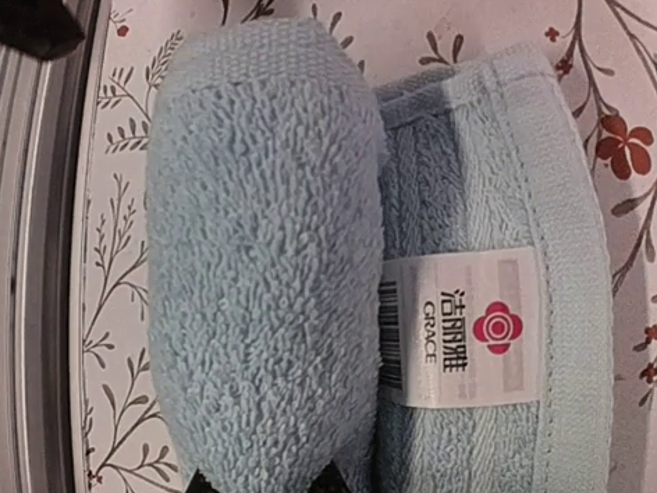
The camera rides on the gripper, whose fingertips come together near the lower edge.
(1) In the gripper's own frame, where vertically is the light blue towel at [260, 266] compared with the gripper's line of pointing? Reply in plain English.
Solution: In the end effector's frame, the light blue towel at [260, 266]'s up/down displacement from the approach line is 5.1 cm up.
